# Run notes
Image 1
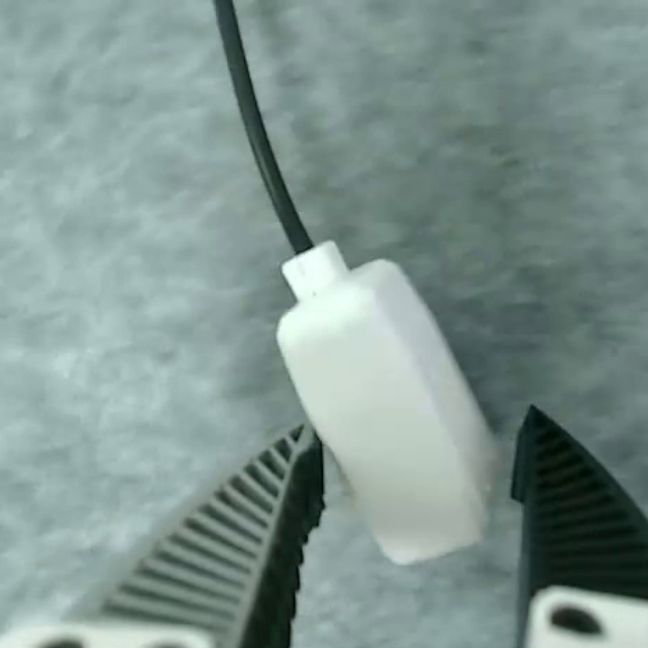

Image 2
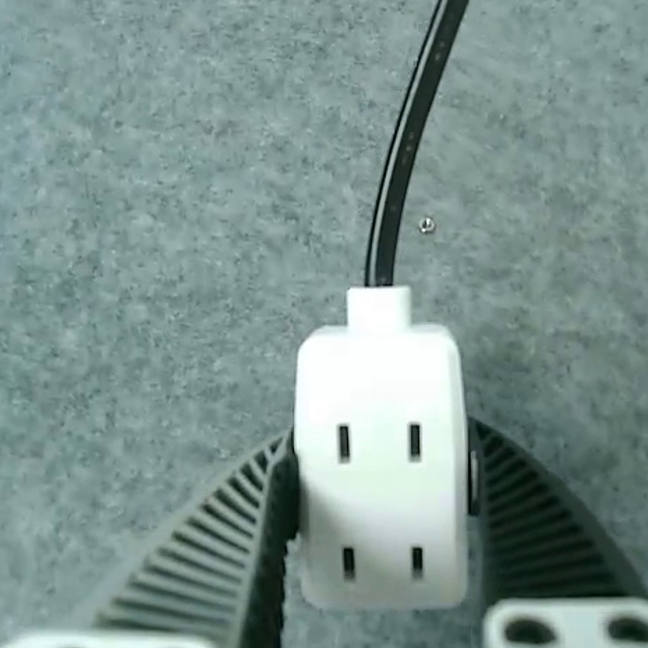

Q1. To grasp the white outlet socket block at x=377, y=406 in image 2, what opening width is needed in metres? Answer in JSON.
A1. {"result_m": 0.030}

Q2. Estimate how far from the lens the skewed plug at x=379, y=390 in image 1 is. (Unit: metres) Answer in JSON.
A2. {"result_m": 0.109}

